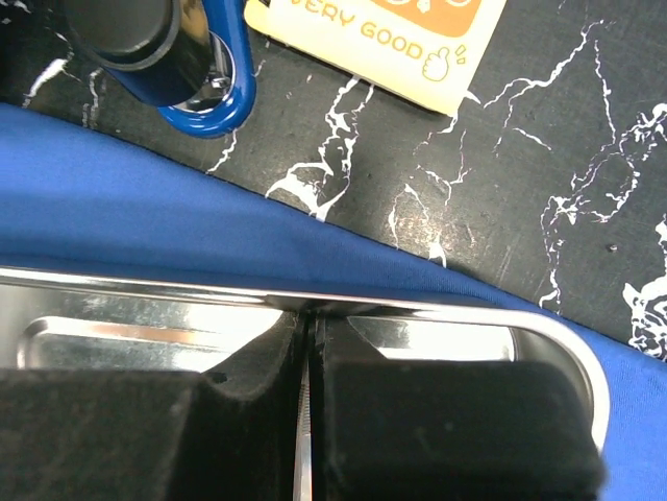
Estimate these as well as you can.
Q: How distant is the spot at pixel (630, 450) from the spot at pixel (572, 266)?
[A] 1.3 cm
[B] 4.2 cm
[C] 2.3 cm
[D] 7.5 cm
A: D
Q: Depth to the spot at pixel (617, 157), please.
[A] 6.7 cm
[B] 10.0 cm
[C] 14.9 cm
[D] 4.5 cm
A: C
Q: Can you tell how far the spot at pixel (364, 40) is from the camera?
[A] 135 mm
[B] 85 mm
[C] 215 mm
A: A
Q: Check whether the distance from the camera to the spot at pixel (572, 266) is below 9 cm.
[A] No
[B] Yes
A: A
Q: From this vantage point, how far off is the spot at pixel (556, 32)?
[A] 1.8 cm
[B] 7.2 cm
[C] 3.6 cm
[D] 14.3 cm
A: D
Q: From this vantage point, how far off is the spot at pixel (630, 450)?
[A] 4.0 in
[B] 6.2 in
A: B
